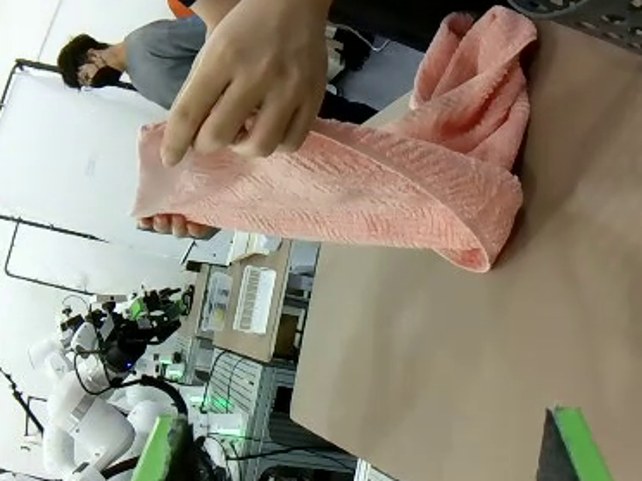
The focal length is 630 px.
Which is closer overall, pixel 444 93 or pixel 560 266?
pixel 560 266

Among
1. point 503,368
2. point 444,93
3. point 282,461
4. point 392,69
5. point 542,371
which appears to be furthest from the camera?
point 392,69

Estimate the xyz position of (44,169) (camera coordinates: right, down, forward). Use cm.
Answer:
(-191.4, -49.6, 401.6)

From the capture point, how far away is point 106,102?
4184mm

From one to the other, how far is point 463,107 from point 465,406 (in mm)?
326

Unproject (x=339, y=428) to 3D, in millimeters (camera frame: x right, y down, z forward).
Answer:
(28, 300, 966)

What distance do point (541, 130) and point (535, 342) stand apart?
0.234m

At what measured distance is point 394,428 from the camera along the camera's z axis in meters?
0.798

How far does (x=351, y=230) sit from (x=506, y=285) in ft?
0.614

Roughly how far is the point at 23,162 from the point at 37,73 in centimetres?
64.4

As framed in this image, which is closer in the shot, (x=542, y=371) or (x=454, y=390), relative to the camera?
(x=542, y=371)

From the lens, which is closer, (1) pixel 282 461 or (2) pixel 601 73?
(2) pixel 601 73

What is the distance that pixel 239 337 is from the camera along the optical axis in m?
2.360

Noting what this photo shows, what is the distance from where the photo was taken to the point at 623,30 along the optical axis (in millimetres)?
313

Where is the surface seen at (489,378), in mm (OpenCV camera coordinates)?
(177, 145, 631)

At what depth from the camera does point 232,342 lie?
95.16 inches

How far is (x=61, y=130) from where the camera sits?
406.7 centimetres

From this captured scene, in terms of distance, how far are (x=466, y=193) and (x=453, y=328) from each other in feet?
0.702

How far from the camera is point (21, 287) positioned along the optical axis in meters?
4.152

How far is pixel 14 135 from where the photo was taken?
3.944 meters

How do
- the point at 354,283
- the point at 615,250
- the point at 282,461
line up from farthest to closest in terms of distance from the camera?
the point at 282,461 > the point at 354,283 > the point at 615,250

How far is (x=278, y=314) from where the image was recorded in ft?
6.855

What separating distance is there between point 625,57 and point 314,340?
2.627 feet
